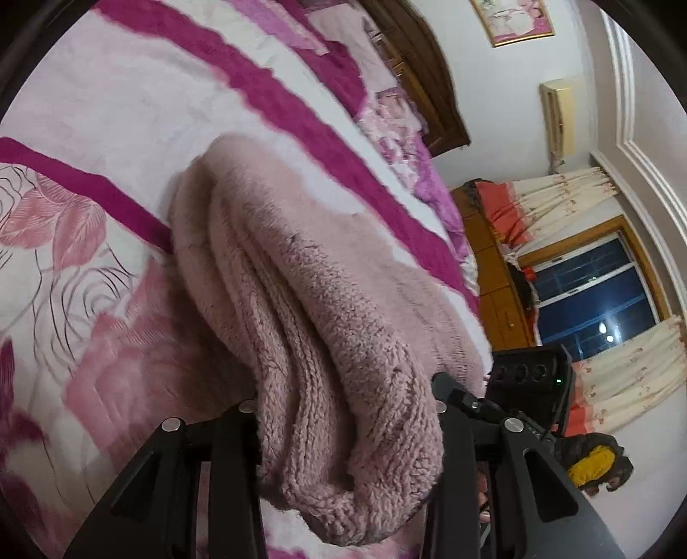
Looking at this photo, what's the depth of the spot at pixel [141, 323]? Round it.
4 inches
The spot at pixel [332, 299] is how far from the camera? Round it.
3 inches
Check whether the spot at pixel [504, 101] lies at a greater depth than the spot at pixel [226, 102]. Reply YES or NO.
YES
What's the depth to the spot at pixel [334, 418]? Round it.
3 inches
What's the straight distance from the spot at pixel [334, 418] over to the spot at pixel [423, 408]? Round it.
1 inch
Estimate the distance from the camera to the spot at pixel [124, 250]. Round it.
4 inches
